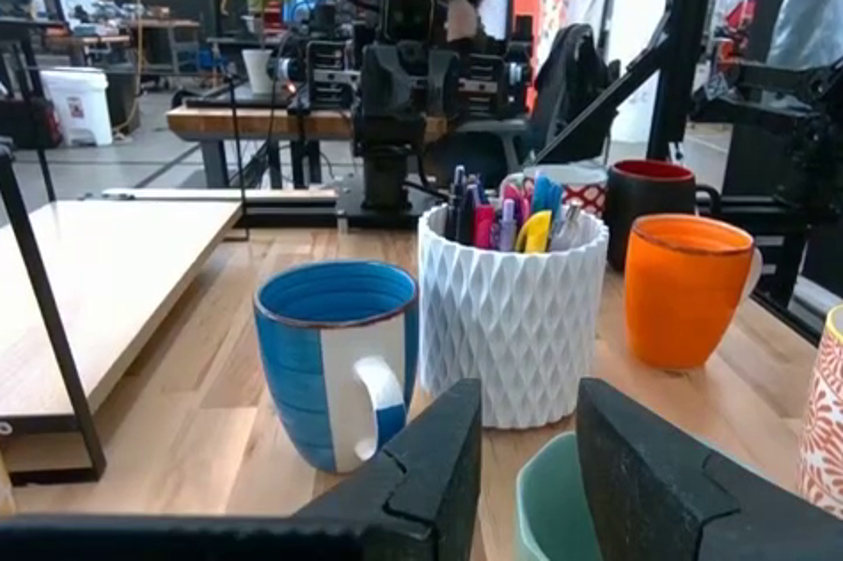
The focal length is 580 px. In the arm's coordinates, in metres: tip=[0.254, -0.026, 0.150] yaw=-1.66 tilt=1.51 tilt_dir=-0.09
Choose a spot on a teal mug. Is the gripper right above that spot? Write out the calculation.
Teal mug: at (554, 512)
Where the gripper would land: below the image
Offset right in the image ≈ 0.016 m
Offset up in the image ≈ 0.063 m
Image right, in the arm's axes = (cos(yaw), sin(yaw)) = (cos(-1.66), sin(-1.66)) = (-0.089, -0.996)
Image up, in the arm's axes = (-sin(yaw), cos(yaw)) = (0.996, -0.089)
Move = offset right × image right + offset up × image up = 0.016 × (-0.089, -0.996) + 0.063 × (0.996, -0.089) = (0.061, -0.022) m
Target = tip + move = (0.254, -0.026) + (0.061, -0.022) = (0.315, -0.048) m
Distance to move = √(0.061² + (-0.022)²) = 0.065 m
Lined up (within 0.02 m)? 0.065 ≥ 0.02, so no
